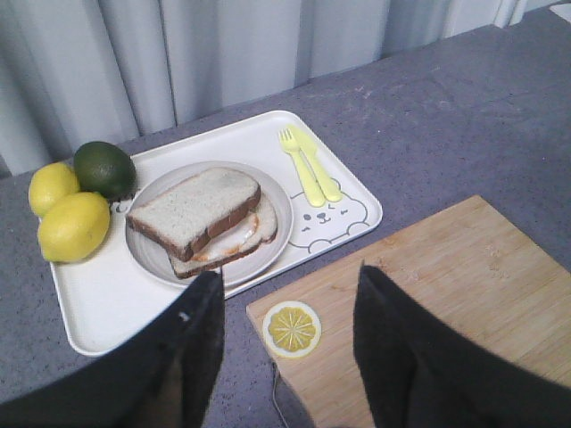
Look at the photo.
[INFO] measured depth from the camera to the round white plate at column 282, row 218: 53.4 centimeters
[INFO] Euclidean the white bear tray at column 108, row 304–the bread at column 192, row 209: 13.1 centimeters
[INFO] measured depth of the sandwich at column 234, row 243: 49.1 centimeters
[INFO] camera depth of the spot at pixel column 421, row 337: 8.0 centimeters
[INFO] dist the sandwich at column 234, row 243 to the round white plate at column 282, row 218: 7.4 centimeters
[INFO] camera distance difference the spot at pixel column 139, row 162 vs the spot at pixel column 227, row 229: 11.3 centimeters
